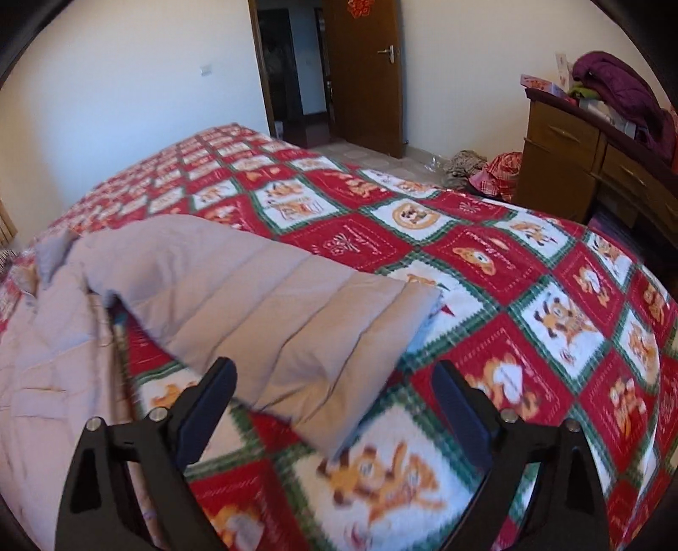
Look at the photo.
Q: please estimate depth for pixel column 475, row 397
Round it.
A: 3 inches.
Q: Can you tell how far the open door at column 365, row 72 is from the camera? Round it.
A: 64 inches.
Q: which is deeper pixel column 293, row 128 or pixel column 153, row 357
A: Pixel column 293, row 128.
